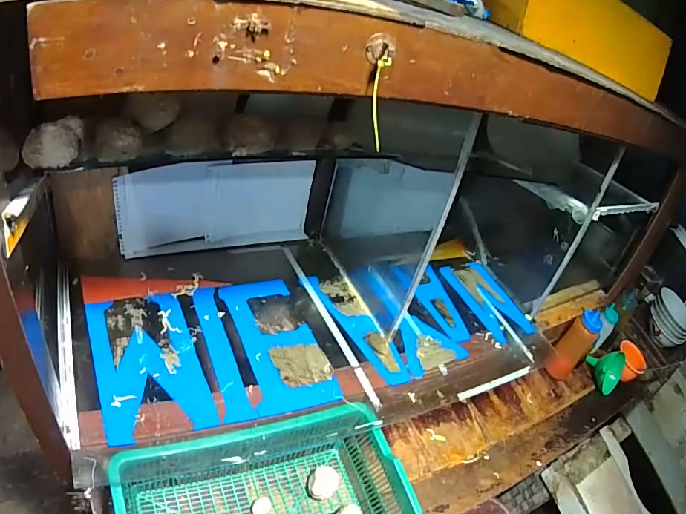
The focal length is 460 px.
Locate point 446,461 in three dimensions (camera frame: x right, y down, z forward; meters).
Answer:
(0.207, 0.354, 0.757)

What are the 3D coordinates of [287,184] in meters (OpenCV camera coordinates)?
(-0.101, -0.136, 0.858)

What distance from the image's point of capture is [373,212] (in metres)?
0.953

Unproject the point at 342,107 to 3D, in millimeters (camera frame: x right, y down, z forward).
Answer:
(9, -260, 780)

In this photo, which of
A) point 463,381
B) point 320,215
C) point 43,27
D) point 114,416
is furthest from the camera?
point 320,215

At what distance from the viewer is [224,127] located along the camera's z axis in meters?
0.621

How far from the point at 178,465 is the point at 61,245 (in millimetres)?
444

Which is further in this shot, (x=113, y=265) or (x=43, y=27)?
(x=113, y=265)

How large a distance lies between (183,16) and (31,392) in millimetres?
361

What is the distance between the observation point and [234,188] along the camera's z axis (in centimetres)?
80.7

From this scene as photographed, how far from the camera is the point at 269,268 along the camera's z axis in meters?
0.825

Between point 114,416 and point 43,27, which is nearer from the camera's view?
point 43,27

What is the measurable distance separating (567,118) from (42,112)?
27.06 inches

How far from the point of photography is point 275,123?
70.2cm

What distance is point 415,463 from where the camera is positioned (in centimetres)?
73.6

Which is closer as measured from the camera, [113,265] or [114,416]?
[114,416]

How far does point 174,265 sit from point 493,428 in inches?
27.30

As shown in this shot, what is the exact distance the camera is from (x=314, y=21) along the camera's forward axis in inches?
11.41

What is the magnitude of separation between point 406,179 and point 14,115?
739mm

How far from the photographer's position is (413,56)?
0.346 meters

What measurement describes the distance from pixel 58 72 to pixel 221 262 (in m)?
0.602

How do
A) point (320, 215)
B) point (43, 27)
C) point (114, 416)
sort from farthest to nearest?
point (320, 215) > point (114, 416) > point (43, 27)

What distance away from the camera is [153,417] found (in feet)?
1.709
